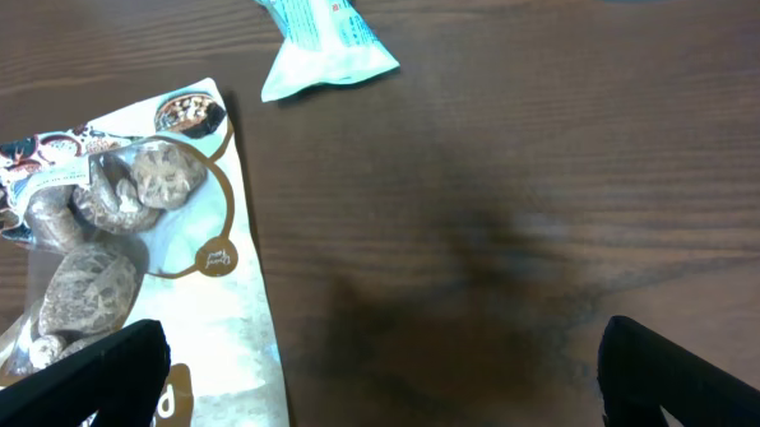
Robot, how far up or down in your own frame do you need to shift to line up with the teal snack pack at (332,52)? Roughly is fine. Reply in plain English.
Jog 4 cm up.
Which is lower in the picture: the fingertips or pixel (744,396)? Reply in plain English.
In the picture, pixel (744,396) appears lower than the fingertips.
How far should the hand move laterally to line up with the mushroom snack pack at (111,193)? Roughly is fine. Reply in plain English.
14 cm left, roughly.
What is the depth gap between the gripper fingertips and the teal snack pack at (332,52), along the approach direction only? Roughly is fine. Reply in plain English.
Still 20 cm.
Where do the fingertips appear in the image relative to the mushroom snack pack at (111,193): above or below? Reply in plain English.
In the image, the fingertips are below the mushroom snack pack at (111,193).
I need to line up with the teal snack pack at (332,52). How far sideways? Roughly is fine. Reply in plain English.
Roughly 2 cm left.
